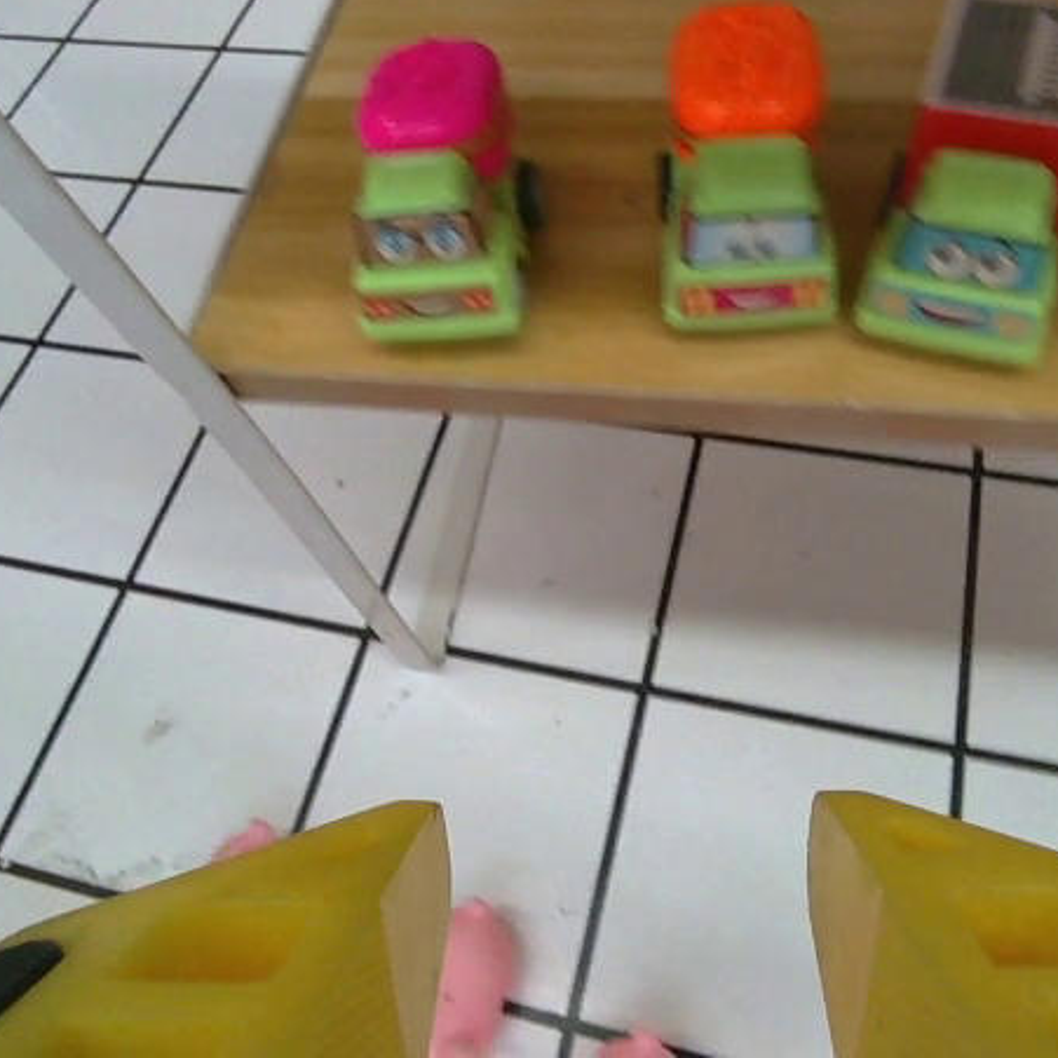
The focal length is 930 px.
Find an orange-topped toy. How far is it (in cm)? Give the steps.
Position in the image: (749, 247)
Endpoints: (742, 3), (750, 329)
Size in pixels = √((750 − 742)² + (329 − 3)²) = 326 px
Physical size ≈ 5.5 cm
Distance from the camera = focal length × physical size / size in pixels = 930 × 5.5 / 326 = 15.7 cm
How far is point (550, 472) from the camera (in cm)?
34.9
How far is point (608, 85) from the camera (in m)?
0.205
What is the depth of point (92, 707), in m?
0.324
